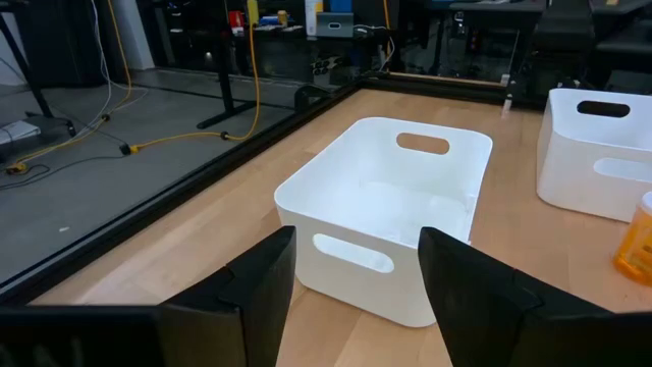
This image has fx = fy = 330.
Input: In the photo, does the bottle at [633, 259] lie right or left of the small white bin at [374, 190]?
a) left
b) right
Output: b
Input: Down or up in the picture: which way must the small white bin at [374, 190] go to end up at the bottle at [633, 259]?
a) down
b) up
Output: a
